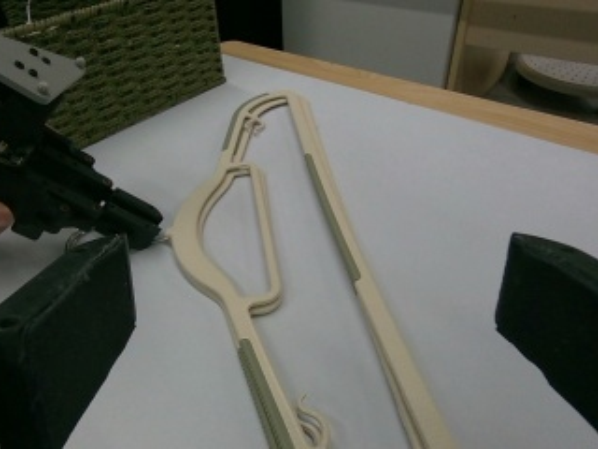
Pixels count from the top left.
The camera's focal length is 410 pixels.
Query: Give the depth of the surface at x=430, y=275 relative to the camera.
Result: ~25.9 centimetres.
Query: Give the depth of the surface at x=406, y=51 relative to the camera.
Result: ~145.9 centimetres.
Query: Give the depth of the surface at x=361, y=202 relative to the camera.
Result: ~31.6 centimetres.
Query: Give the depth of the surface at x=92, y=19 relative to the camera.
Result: ~36.5 centimetres.
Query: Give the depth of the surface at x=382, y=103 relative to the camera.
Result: ~43.8 centimetres.
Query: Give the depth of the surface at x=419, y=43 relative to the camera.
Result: ~141.8 centimetres.
